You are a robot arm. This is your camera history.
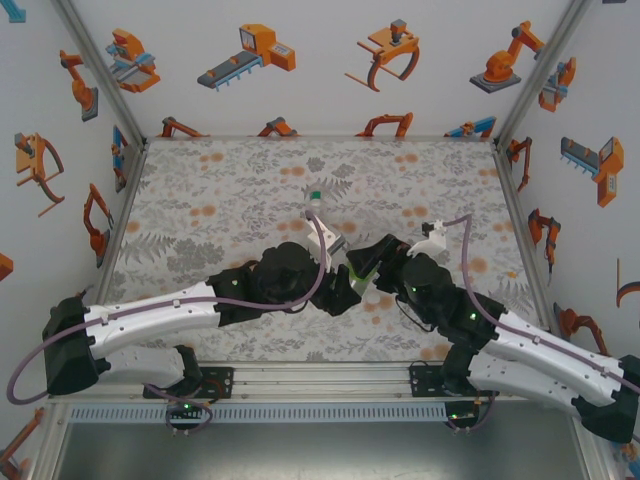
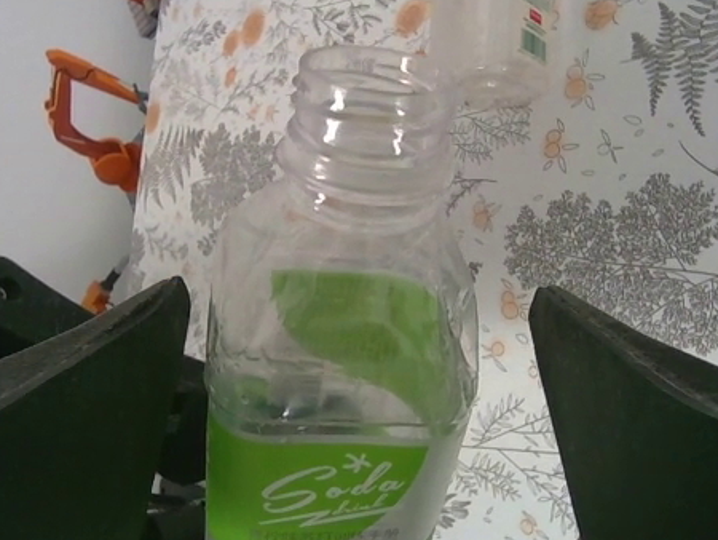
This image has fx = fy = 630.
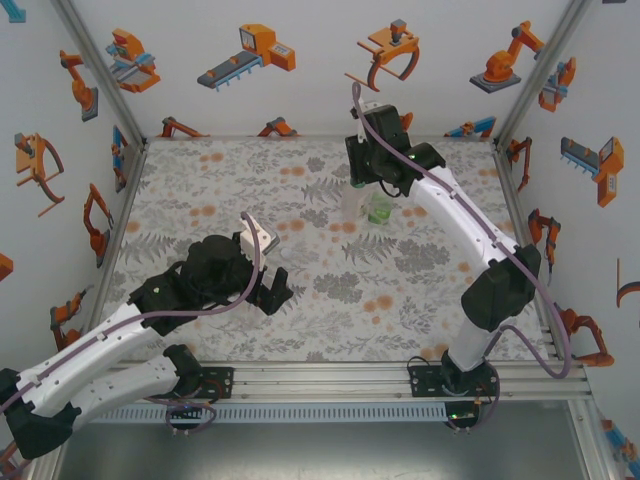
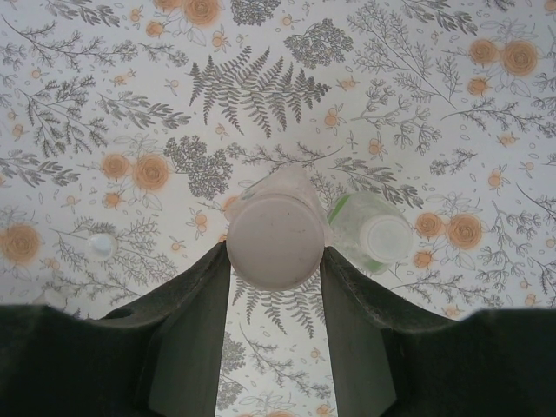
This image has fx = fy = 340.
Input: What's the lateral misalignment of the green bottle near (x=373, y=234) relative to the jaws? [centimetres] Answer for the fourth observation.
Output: Right 6.3 centimetres.
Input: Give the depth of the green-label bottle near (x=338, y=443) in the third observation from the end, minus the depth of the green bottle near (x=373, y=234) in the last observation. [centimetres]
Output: -10.6 centimetres.
